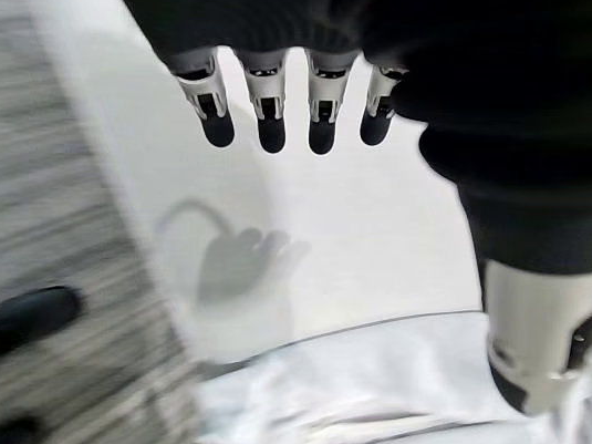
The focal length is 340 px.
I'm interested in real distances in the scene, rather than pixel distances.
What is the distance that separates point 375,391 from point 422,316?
2.94 inches

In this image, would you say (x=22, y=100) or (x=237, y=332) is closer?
(x=237, y=332)

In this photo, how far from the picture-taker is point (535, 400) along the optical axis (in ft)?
0.26

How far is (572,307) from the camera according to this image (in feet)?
0.20

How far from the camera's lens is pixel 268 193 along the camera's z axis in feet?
0.85

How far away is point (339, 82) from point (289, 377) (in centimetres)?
21.8

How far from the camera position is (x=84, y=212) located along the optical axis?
55.4 cm

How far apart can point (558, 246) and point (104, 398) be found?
2.153 ft

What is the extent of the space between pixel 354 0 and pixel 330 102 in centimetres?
11.3

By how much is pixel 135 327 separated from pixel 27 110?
0.36 meters

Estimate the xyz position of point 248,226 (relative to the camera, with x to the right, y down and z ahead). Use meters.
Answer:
(-0.036, 0.003, 0.269)

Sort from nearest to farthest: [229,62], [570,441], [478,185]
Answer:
[478,185]
[229,62]
[570,441]

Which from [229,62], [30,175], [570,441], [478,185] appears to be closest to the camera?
[478,185]

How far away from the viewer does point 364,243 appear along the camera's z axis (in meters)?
0.28

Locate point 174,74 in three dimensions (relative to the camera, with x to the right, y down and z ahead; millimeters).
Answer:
(-41, -49, 120)

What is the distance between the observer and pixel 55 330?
1.735ft

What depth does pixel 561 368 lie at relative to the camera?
69 millimetres

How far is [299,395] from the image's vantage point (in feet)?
0.89

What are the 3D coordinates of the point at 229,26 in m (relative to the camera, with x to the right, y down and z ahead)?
(-0.014, -0.041, 0.073)

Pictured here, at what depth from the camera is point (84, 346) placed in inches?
21.41

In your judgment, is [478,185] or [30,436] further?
[30,436]

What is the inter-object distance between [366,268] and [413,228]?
0.190 feet

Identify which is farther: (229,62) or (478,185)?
(229,62)
